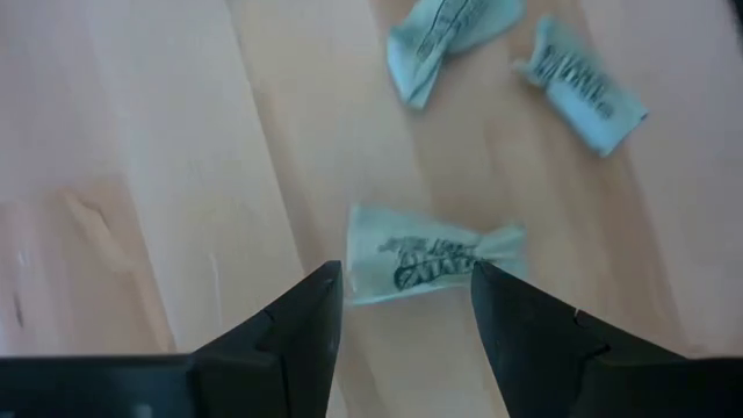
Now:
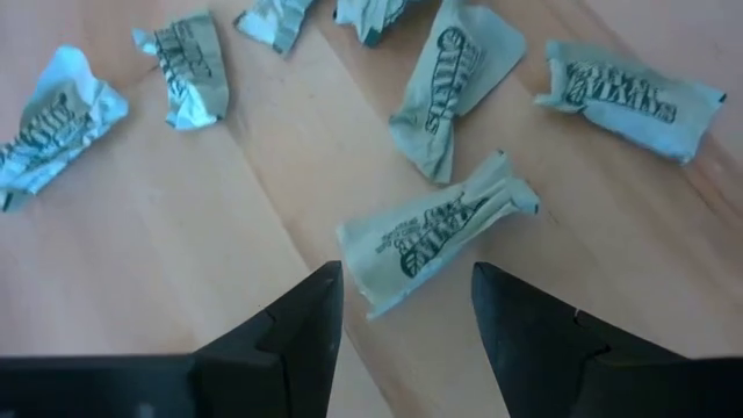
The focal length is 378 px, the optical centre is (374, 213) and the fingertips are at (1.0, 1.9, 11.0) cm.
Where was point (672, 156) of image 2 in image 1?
[596, 147]
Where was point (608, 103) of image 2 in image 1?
[568, 88]
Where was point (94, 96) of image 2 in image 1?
out of view
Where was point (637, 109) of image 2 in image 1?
[586, 101]
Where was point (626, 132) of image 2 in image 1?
[571, 117]
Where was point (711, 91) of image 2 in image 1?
[638, 107]
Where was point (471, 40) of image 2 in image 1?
out of view
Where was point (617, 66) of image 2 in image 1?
[583, 61]
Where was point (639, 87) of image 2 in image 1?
[594, 83]
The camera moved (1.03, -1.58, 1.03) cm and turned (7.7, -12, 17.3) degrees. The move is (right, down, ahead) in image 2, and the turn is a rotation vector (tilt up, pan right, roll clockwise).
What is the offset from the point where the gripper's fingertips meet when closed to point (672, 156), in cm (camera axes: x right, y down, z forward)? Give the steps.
In image 1: (596, 147)
Lens distortion: small
Without the rotation = (596, 147) rotated by (-7.7, 12, -17.3) degrees = (681, 108)
Shift in y = 108 - 156 = -48 px
Pixels from centre = 108 - 213 = -105 px
Depth = (focal length * move down - pixels from centre * move ahead) / shift = (378 * (-1.58) - (-105) * 1.03) / (-48) = (-597.24 - (-108.15)) / (-48) = -489.09 / (-48) = 10.2 cm
Right of the camera ~ 8.2 cm
Down from the camera ~ -1.6 cm
Offset = (right, down, depth) - fingertips = (8.2, -1.6, 10.2) - (1.0, 1.9, 11.0) = (7.2, -3.5, -0.8) cm
If I closed now, would that point be between the fingertips? no
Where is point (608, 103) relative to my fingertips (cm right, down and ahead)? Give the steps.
In image 1: (568, 88)
Lens distortion: small
Without the rotation = (568, 88) rotated by (-7.7, 12, -17.3) degrees = (623, 62)
Shift in y = 62 - 103 = -41 px
Pixels from centre = 62 - 213 = -151 px
Depth = (focal length * move down - pixels from centre * move ahead) / shift = (378 * (-1.58) - (-151) * 1.03) / (-41) = (-597.24 - (-155.53)) / (-41) = -441.71 / (-41) = 10.8 cm
Right of the camera = (x - centre x) * depth / focal length = (608 - 374) * 10.8 / 378 = 6.7 cm
Down from the camera = (y - centre y) * depth / focal length = (103 - 213) * 10.8 / 378 = -3.1 cm
Offset = (right, down, depth) - fingertips = (6.7, -3.1, 10.8) - (1.0, 1.9, 11.0) = (5.7, -5.0, -0.2) cm
If I closed now, would that point be between the fingertips? no
